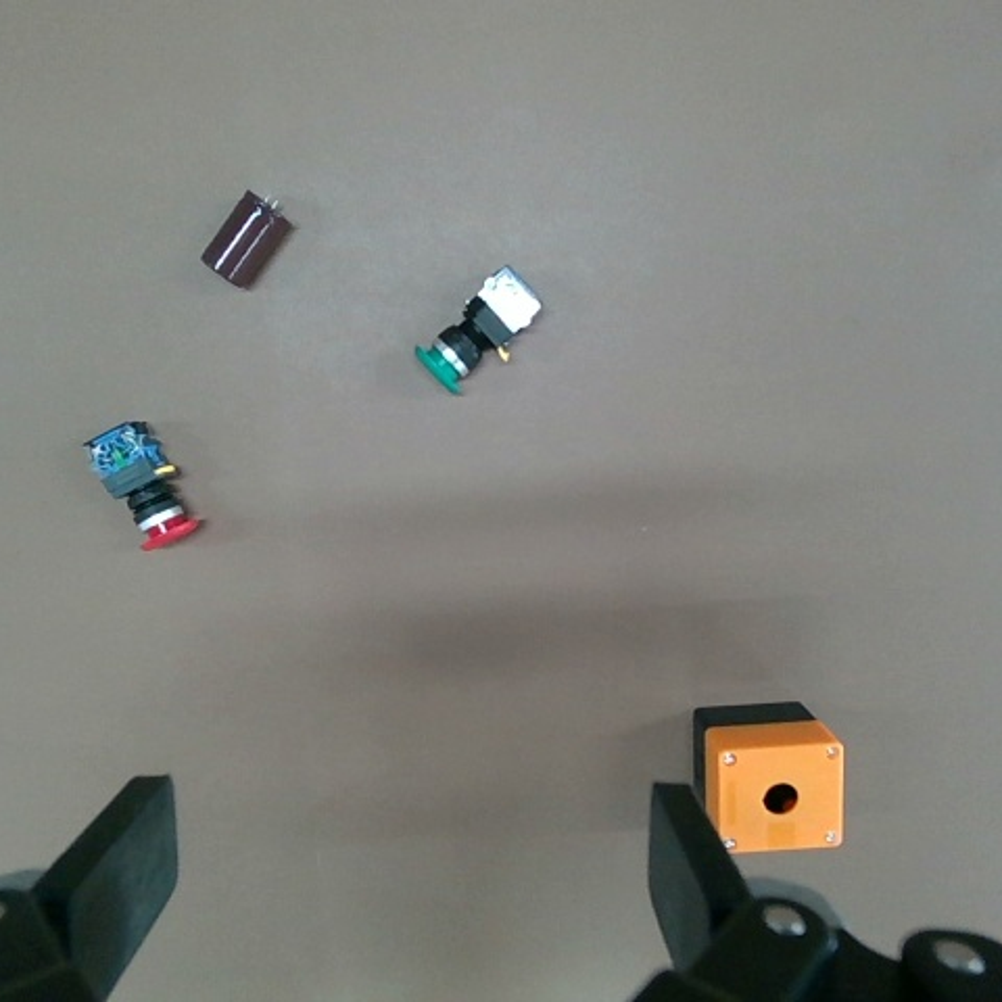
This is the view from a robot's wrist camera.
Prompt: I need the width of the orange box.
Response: around 8.4 centimetres

